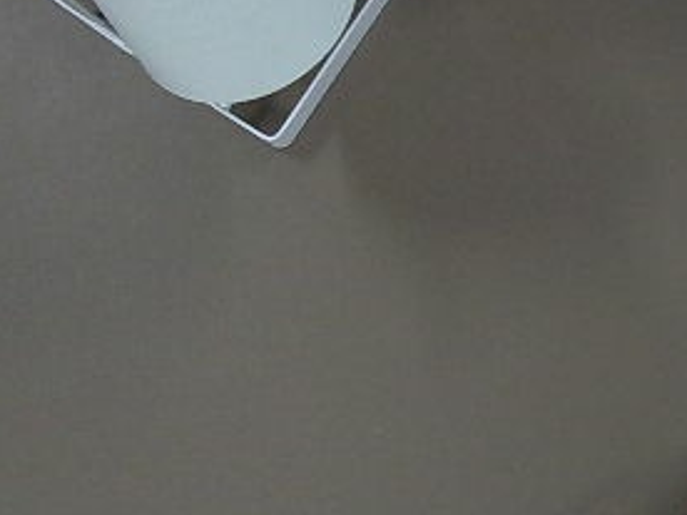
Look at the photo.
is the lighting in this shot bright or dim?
dim
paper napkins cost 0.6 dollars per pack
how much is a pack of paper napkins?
a pack of paper napkins costs 0.6 dollars.
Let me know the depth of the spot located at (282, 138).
The spot located at (282, 138) sits about 17.5 inches away.
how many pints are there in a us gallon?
there are 8 pints in a us gallon.
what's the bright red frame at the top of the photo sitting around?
the frame is actually white, and it sits around a pale, rounded object.
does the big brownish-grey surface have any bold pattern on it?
no, it looks plain, with just some soft darker patches.
